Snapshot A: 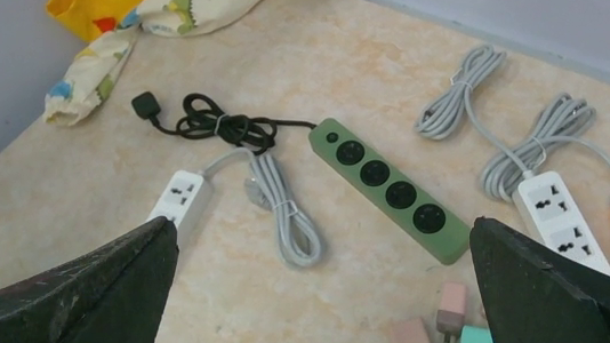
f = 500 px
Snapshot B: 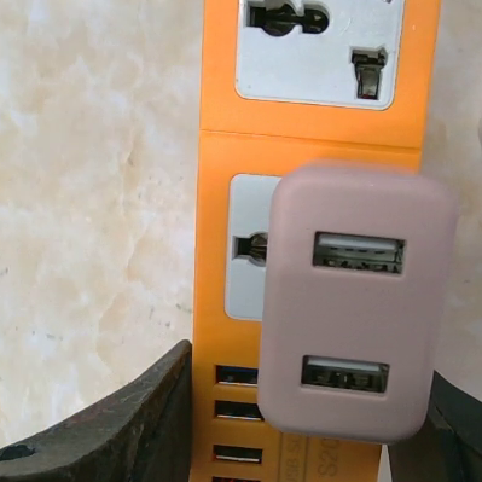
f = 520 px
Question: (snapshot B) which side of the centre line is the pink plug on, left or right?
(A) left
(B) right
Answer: (B)

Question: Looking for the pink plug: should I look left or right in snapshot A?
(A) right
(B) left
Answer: (A)

